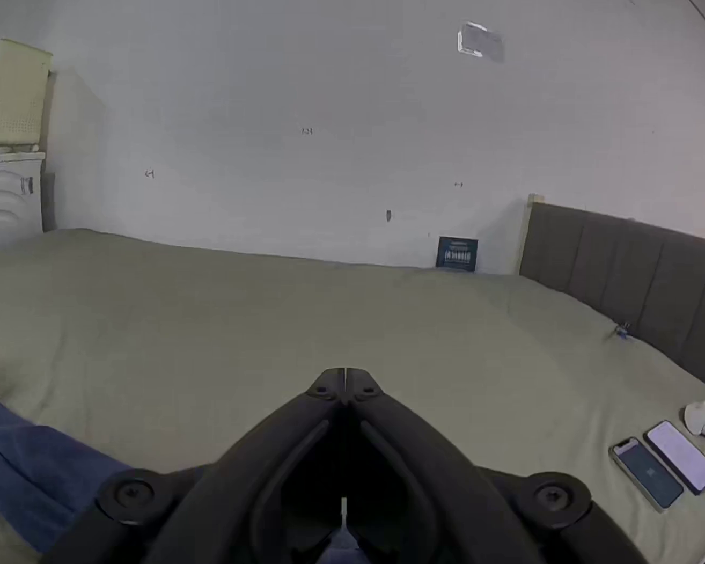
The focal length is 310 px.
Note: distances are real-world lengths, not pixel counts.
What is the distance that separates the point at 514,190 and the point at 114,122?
1752mm

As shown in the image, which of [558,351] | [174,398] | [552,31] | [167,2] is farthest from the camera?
[552,31]

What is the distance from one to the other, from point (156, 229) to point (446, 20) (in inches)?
58.32

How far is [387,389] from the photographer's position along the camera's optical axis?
44.5 cm

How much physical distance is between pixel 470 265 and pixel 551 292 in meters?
0.416

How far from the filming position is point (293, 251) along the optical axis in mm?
1150

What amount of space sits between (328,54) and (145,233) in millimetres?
1031

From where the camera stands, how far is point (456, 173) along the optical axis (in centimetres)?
110.2

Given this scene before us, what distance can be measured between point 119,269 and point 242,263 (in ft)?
1.296

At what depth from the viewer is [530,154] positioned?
3.585ft

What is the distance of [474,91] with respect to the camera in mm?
994

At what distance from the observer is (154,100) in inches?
35.45

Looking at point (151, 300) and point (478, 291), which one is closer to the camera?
point (151, 300)

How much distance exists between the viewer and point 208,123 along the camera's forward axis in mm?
961

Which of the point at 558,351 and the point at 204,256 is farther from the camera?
the point at 204,256

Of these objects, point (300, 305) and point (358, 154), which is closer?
point (300, 305)

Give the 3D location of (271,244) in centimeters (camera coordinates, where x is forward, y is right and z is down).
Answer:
(113.2, -30.9, -13.9)

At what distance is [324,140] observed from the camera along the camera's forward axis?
1024 millimetres

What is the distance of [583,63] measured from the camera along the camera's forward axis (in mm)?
945

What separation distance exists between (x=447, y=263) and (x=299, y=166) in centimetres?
70.2

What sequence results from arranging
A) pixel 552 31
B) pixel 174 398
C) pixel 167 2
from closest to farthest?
pixel 174 398 → pixel 167 2 → pixel 552 31

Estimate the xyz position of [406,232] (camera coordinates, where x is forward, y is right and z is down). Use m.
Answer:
(1.161, 0.213, -0.191)

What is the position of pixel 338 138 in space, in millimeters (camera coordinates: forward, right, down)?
(1027, -50, -521)
